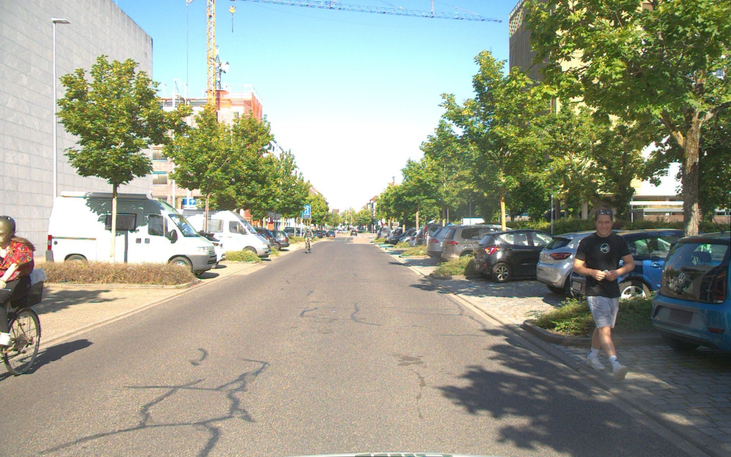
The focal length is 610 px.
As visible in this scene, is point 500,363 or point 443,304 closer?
point 500,363

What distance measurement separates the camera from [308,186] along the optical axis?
61834mm

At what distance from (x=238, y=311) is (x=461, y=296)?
222 inches

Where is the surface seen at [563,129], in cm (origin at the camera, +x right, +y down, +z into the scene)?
(1190, -565, 3813)

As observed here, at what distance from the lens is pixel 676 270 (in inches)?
293

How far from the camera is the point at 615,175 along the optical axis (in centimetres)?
3008

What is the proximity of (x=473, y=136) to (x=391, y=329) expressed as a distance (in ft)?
44.7

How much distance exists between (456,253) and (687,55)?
16.1m

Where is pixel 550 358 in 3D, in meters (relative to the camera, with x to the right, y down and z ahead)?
(2.23, 1.58, 7.66)

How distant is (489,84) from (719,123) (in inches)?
424

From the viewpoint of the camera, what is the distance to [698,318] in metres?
6.90

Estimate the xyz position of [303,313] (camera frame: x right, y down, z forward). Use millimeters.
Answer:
(-1254, 1553, 11311)

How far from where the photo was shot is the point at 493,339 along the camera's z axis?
8852mm

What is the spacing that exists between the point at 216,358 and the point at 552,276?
842 centimetres

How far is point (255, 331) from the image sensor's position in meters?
9.42

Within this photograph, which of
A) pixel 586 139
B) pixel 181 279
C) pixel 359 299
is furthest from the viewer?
pixel 586 139

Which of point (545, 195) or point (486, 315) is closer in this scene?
point (486, 315)

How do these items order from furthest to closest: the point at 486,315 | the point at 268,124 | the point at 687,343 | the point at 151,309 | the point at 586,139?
the point at 268,124, the point at 586,139, the point at 151,309, the point at 486,315, the point at 687,343

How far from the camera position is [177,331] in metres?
9.51

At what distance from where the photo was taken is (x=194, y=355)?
7.62 meters

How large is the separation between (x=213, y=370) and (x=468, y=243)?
1835 cm

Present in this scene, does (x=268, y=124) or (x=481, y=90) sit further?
(x=268, y=124)

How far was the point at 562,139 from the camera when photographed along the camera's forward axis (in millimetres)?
46372
